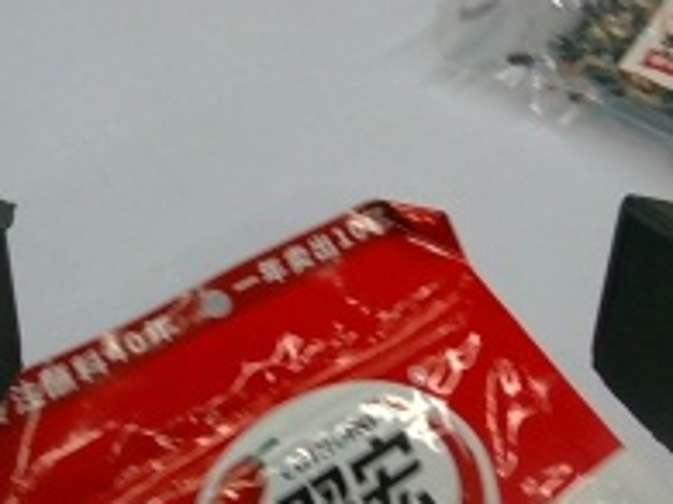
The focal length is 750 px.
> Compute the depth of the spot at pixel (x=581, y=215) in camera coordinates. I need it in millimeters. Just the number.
282
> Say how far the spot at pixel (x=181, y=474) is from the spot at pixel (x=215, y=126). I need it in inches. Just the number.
5.7
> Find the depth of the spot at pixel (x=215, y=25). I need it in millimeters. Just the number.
323
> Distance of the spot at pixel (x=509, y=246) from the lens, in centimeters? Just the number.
26.7
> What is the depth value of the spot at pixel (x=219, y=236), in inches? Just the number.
9.8
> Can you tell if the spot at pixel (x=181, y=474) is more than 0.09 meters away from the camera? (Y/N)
Y
